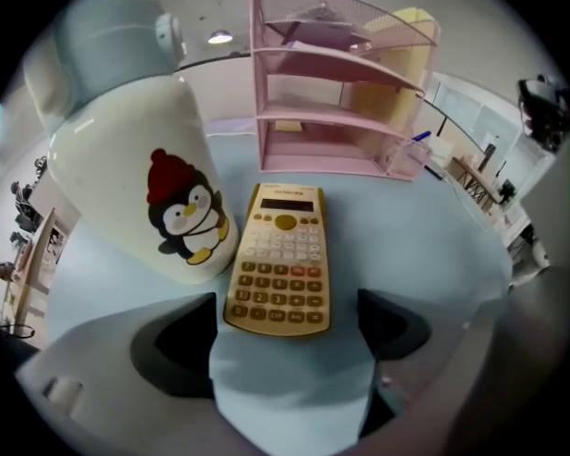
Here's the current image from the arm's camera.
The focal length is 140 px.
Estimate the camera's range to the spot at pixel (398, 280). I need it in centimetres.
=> 11.3cm.
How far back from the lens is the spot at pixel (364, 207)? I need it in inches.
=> 6.7in.
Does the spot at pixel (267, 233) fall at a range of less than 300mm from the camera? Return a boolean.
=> True
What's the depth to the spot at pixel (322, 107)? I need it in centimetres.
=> 24.1cm.
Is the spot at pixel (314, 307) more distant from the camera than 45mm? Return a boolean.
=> True
